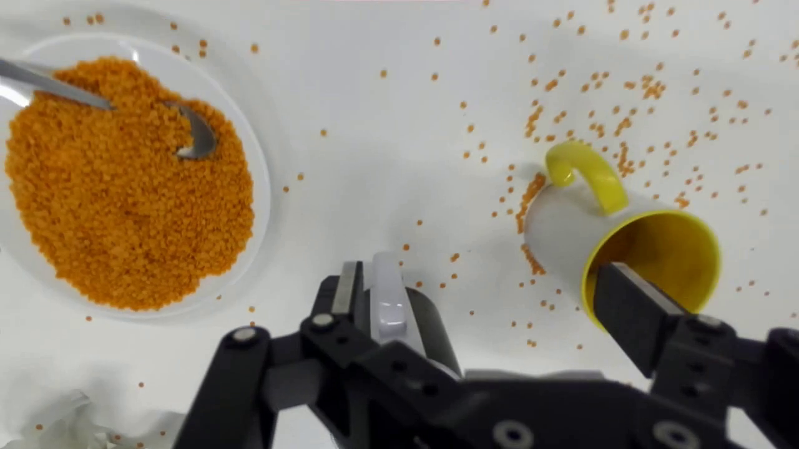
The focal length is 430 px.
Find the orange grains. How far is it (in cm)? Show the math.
Position in the image: (125, 199)
Endpoints: (32, 242), (224, 117)
Apparent span = sqrt((224 - 32)**2 + (242 - 117)**2) = 229 px
Actual span ~ 16.1 cm
Distance from the camera = focal length * actual span / apparent span = 430 * 16.1 / 229 = 30.2 cm
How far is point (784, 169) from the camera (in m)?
0.332
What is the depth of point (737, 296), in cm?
36.3
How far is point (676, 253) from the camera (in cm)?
26.5
